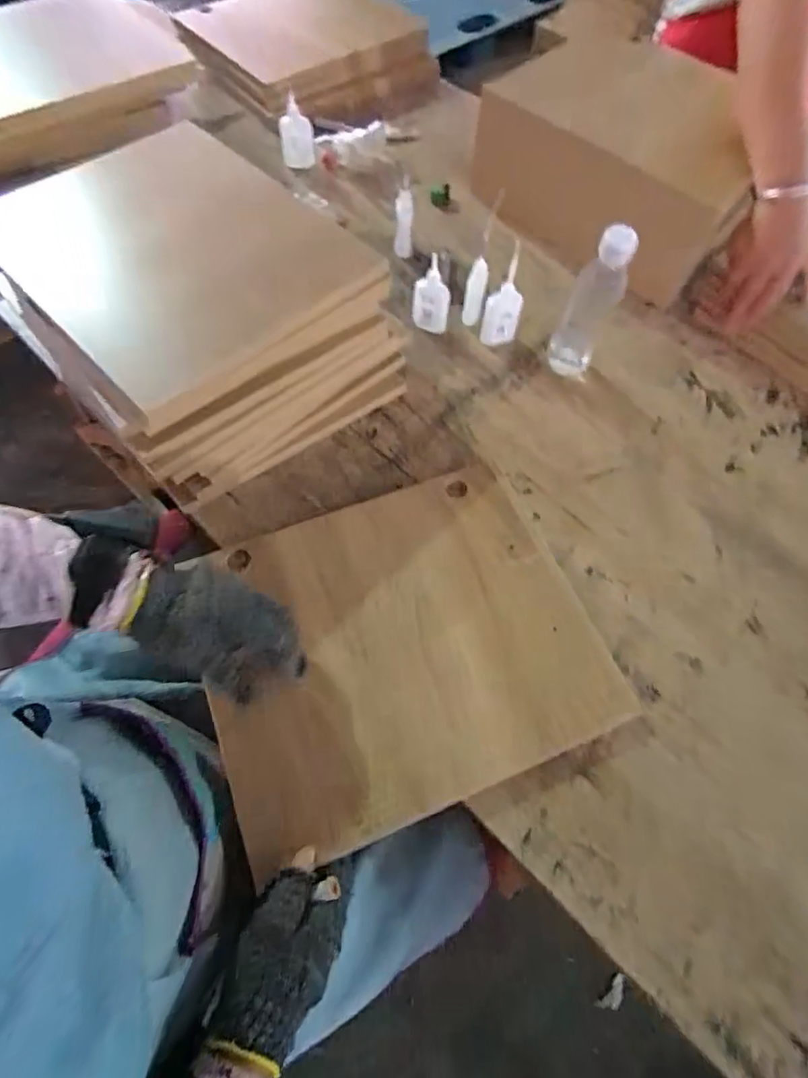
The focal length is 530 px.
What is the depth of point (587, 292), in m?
0.581
